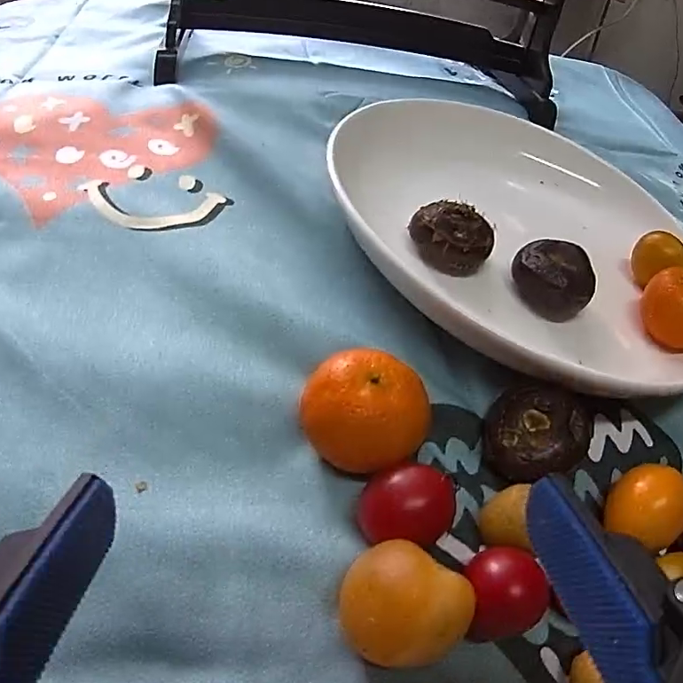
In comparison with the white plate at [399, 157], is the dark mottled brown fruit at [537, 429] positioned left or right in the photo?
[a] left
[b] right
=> b
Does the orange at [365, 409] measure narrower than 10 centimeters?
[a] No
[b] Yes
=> b
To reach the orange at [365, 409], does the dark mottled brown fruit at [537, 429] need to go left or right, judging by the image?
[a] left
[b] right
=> a
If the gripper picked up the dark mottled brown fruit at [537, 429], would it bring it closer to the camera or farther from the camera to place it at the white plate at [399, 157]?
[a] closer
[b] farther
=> b
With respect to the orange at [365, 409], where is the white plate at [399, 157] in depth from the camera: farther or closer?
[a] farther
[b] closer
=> a
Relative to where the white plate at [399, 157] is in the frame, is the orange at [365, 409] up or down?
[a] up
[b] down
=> b
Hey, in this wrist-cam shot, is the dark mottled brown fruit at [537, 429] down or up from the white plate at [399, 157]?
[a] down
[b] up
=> a
